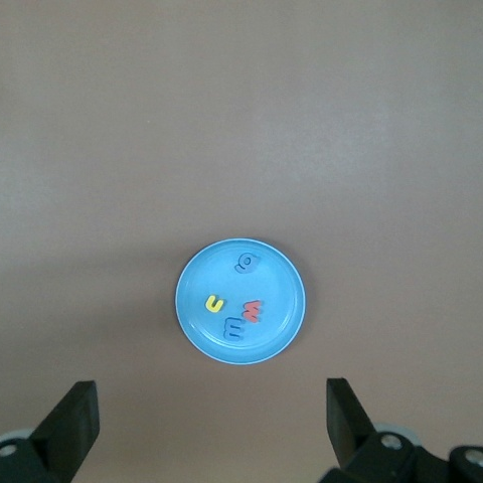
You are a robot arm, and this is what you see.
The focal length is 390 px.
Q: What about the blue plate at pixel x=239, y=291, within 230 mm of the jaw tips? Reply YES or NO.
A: NO
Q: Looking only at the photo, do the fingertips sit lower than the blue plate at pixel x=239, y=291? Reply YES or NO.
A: YES
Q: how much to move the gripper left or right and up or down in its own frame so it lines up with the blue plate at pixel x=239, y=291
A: right by 17 mm / down by 67 mm
